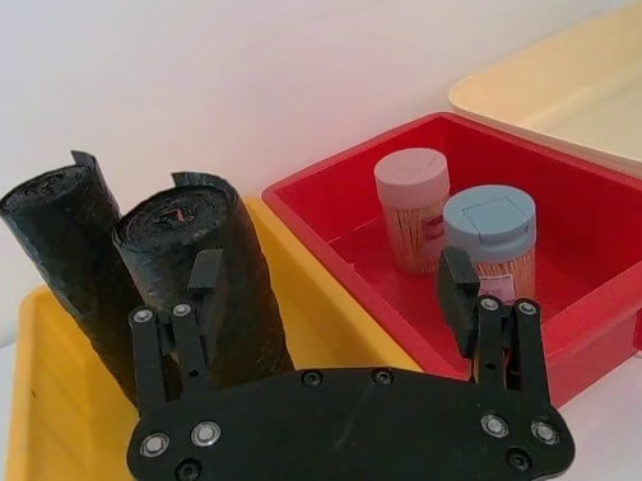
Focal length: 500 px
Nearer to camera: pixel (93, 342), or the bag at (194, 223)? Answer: the bag at (194, 223)
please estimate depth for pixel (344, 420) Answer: 10.5 centimeters
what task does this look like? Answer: Probably sorting items into bins
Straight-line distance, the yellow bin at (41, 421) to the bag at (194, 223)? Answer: 16.2 centimeters
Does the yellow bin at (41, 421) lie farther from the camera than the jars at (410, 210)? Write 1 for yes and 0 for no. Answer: 0
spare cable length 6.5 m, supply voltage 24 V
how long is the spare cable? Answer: 6.5 m
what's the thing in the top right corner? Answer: It's a pale yellow plastic tray or bin.
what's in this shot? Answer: A black gripper is held over coloured plastic bins, with two black plastic rolls in a yellow one and two toothpick containers in a red one.
